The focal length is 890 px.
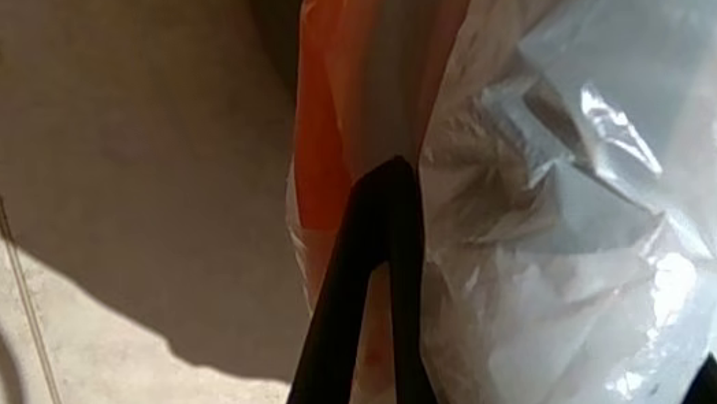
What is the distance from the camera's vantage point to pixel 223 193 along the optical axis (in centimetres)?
34.9

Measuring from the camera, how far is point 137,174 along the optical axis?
33.4 cm

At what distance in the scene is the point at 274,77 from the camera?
34.7cm

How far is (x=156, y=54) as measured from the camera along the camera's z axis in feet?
1.07

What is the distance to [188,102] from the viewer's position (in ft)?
1.10

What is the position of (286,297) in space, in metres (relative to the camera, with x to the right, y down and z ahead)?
(-0.031, 0.040, 0.371)

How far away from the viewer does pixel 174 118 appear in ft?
1.10

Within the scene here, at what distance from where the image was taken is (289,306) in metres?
0.37

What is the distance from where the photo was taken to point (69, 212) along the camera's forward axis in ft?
1.07

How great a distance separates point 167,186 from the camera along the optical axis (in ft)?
1.11

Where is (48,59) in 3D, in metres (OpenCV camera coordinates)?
(-0.108, -0.049, 0.313)
